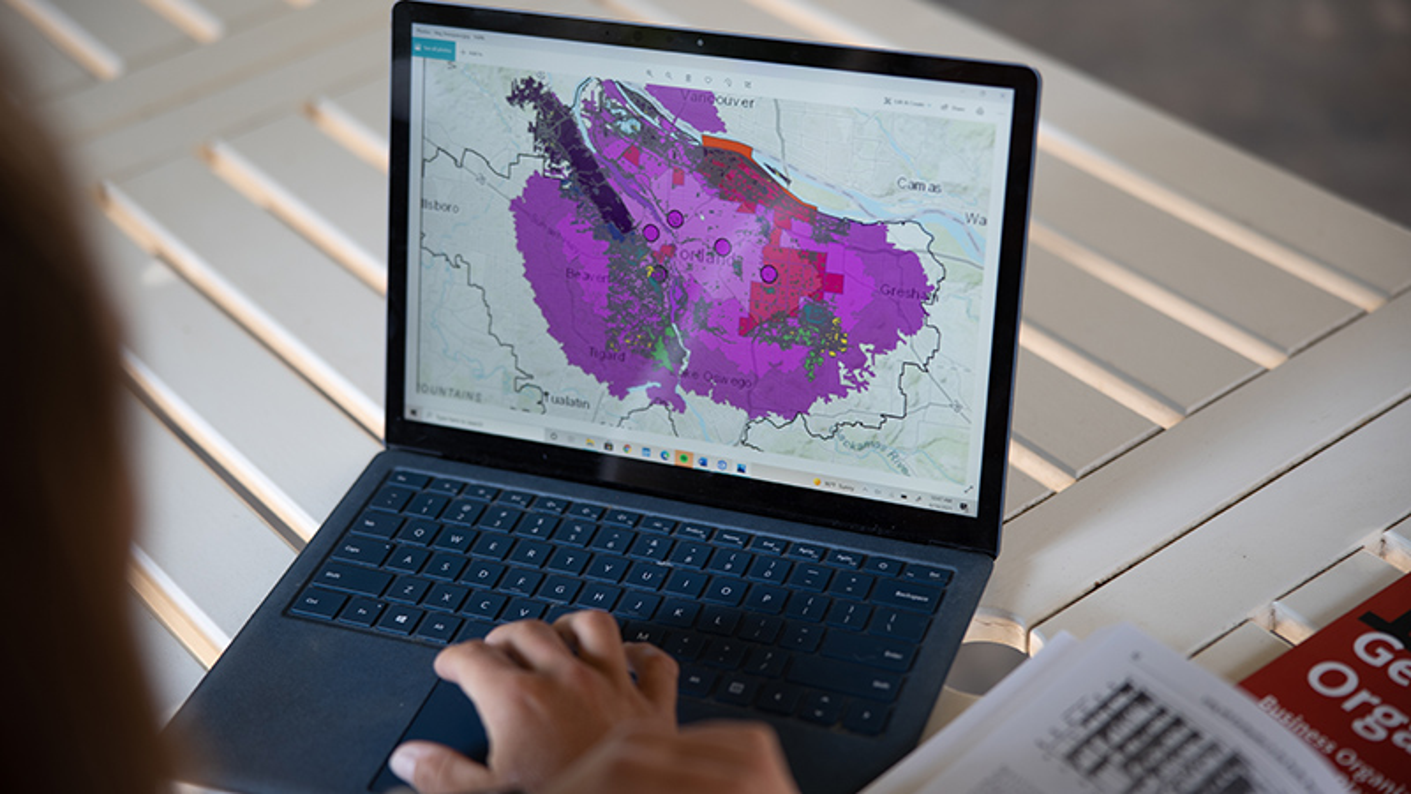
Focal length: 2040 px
I'd like to know how much farther the spot at 403,366 is than the spot at 7,417 from where the camera is.
Answer:
About 37.1 centimetres
I'd like to know how much farther the spot at 187,46 is than the spot at 909,99 from where the camera is.
Answer:
About 44.1 centimetres
What depth does the camera see the laptop keyboard at 644,583 at?
Answer:
About 93.0 centimetres
What's the length of the vector from the laptop keyboard at 644,583 to the spot at 7,417?
Answer:
About 36.5 centimetres
What is the direct line distance between the spot at 909,99 and the spot at 403,366?
Answer:
About 28.0 centimetres
